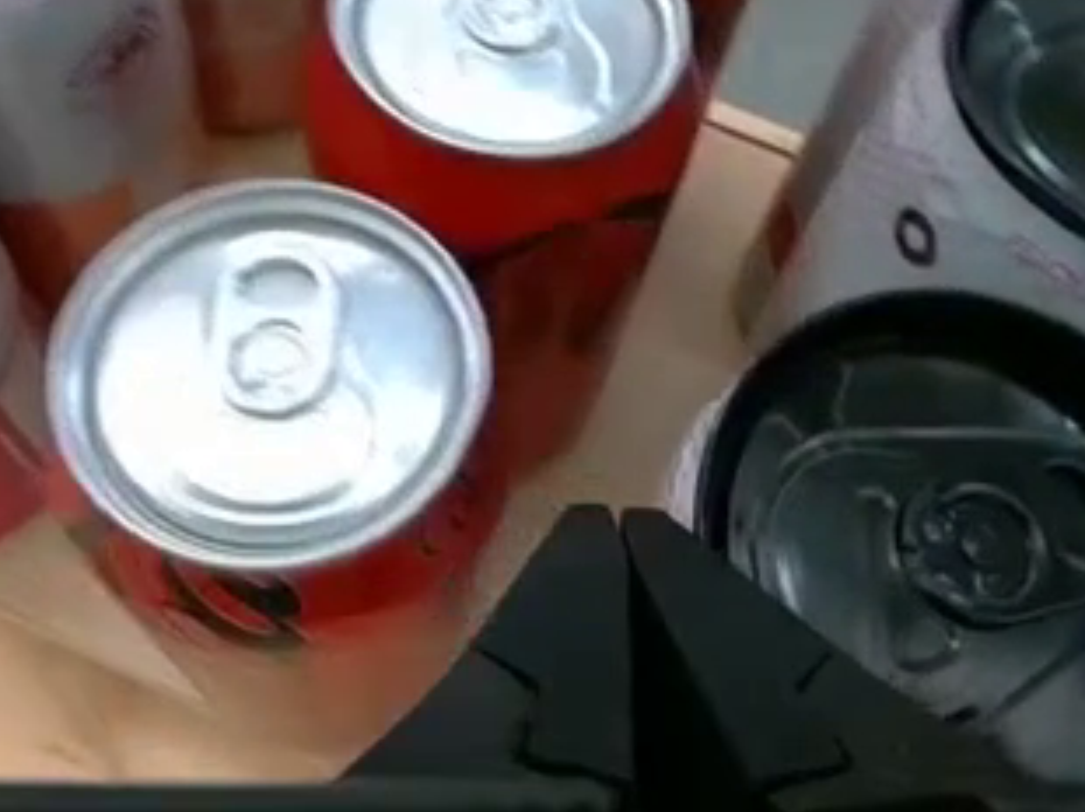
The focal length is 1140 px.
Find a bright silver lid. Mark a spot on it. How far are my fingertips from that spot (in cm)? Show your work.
Where the fingertips would meet: at (621, 555), depth ~ 10.9 cm
Bright silver lid: at (267, 362), depth ~ 14.3 cm
Ahead = object depth - fingertip depth = 14.3 - 10.9 = 3.4 cm
Right of the fingertips ~ -4.1 cm
Down from the fingertips ~ -1.8 cm
Distance = sqrt(ahead**2 + right**2 + down**2) = sqrt(3.4**2 + (-4.1)**2 + (-1.8)**2) = 5.6 cm
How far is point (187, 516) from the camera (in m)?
0.134
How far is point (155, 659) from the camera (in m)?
0.250
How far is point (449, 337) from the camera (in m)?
0.147
